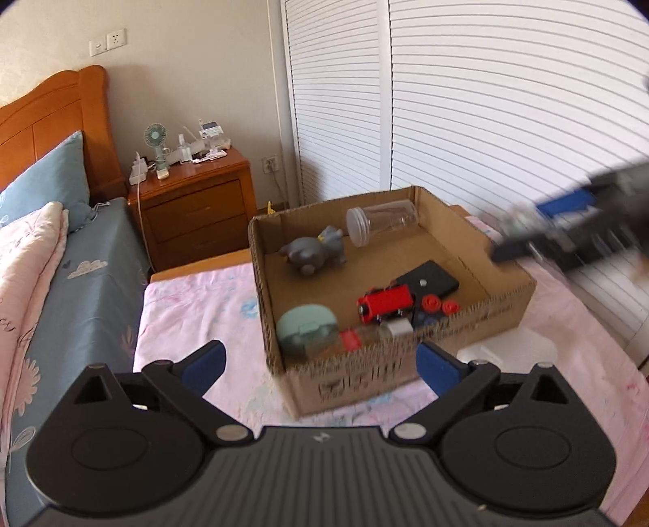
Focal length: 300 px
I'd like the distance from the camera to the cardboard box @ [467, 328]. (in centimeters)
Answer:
Roughly 23.0 cm from the viewpoint.
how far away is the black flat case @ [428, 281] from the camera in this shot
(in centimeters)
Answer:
Around 32.5 cm.
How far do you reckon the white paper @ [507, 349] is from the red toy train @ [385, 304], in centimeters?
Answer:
Straight line: 11.9 cm.
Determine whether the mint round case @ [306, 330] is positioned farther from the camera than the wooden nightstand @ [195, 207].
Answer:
No
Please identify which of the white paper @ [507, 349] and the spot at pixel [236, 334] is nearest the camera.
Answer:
That would be the white paper @ [507, 349].
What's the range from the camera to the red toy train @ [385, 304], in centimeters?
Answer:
Depth: 26.2 cm.
